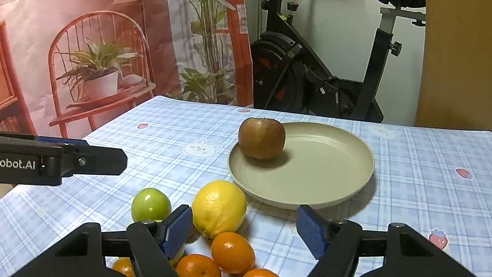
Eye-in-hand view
The physical width of the red-brown apple comes out to 63 mm.
The nearer to the camera, of the beige plate and the lemon, is the lemon.
In the comparison between the green fruit and the red-brown apple, the closer to the camera is the green fruit.
